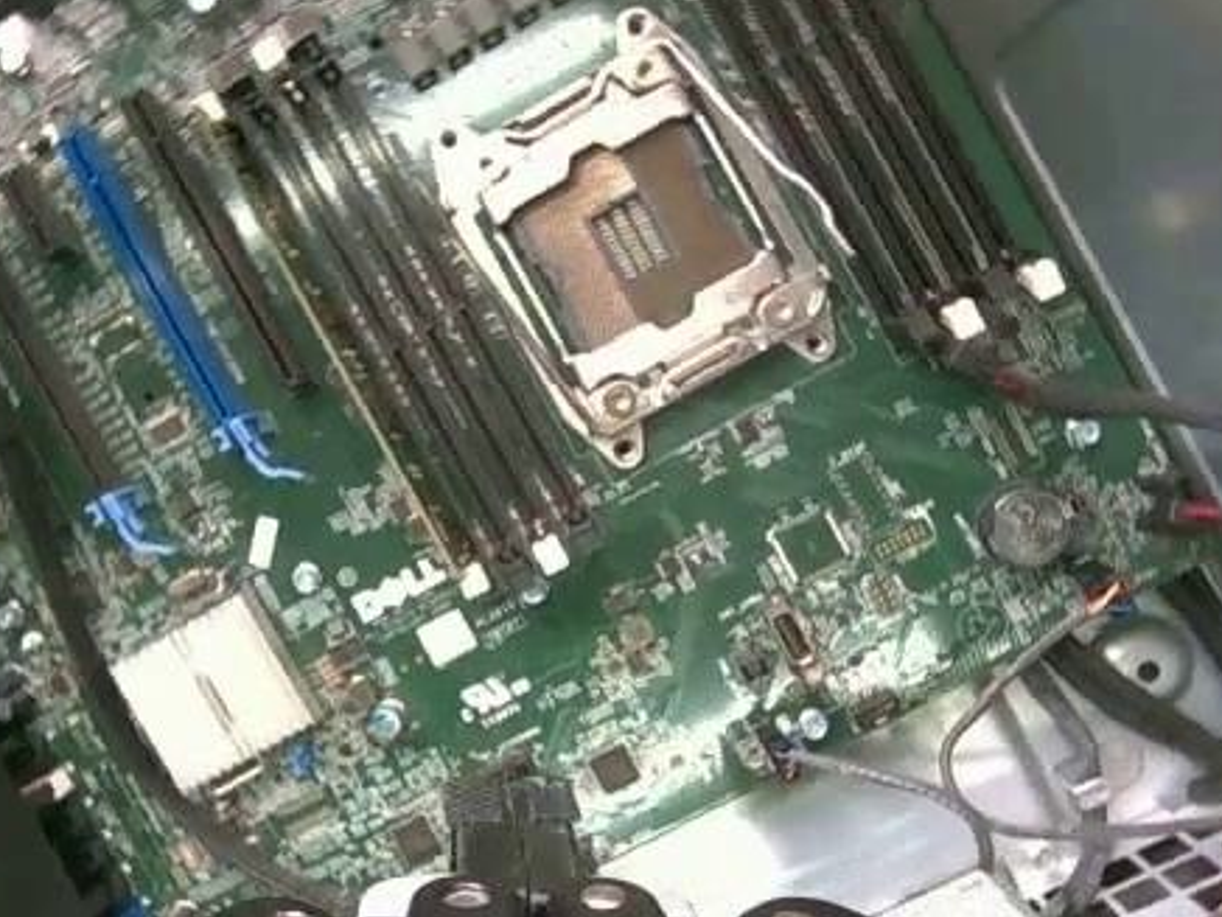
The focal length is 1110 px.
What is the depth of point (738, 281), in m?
0.280
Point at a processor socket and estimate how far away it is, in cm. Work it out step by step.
Position in the image: (620, 214)
Endpoints: (560, 93), (729, 368)
Size in the image = sqrt((729 - 560)**2 + (368 - 93)**2) = 323 px
Real size ~ 8.3 cm
Distance from the camera = focal length * real size / size in the image = 1110 * 8.3 / 323 = 28.5 cm
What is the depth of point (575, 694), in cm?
29.8
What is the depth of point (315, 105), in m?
0.291
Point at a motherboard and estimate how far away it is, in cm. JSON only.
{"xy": [466, 242], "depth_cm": 29.2}
